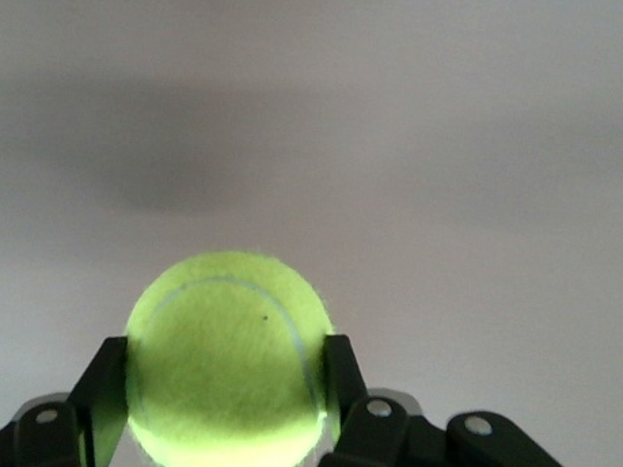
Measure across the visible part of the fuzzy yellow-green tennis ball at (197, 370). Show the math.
Physical span ≈ 5.2 cm
Edge pixels: (126, 370), (321, 370)
Span in pixels = 321 − 126 = 195 px
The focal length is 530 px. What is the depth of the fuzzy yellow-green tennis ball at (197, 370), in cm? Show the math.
Distance = focal length × physical span / span in pixels = 530 × 5.2 / 195 = 14.1 cm
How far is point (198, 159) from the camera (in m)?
0.313
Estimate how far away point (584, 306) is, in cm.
34.2
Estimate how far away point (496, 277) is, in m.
0.337
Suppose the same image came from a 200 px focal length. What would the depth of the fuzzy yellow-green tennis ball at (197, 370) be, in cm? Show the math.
Distance = focal length × physical span / span in pixels = 200 × 5.2 / 195 = 5.3 cm
